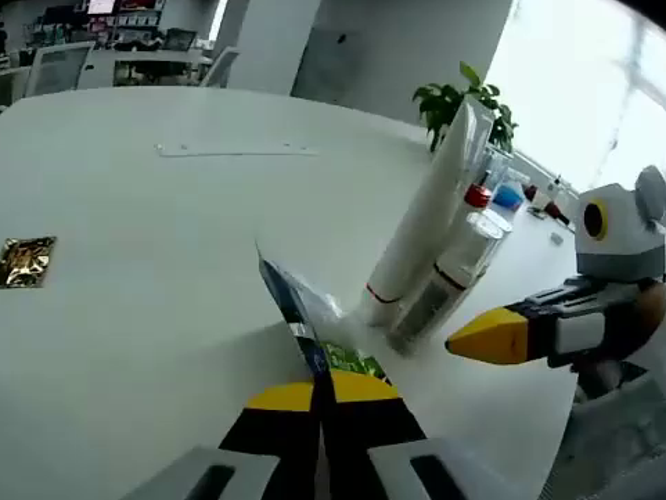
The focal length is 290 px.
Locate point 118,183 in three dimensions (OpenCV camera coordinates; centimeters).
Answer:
(-25.1, -7.6, 27.0)

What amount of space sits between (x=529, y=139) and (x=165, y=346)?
2.577m

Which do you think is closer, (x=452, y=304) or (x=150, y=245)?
(x=452, y=304)

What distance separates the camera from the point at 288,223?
1.051 ft

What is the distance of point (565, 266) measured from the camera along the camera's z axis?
588mm

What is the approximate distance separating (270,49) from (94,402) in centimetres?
301.6

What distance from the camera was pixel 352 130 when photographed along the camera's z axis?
2.679ft

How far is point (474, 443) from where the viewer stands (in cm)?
17.0

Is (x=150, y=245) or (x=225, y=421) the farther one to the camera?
(x=150, y=245)

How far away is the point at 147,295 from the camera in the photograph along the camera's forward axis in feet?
0.601

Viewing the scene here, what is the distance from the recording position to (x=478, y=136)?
15.6 centimetres

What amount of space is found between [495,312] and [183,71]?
11.478 ft

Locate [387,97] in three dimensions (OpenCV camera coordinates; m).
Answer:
(0.564, -1.522, 2.637)

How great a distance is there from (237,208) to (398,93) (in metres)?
2.787

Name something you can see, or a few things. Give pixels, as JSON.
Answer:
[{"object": "foil square", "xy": [24, 262]}]

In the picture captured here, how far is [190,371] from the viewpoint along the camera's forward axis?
0.155m

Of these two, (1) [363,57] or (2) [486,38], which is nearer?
(2) [486,38]

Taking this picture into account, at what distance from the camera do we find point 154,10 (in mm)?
3100
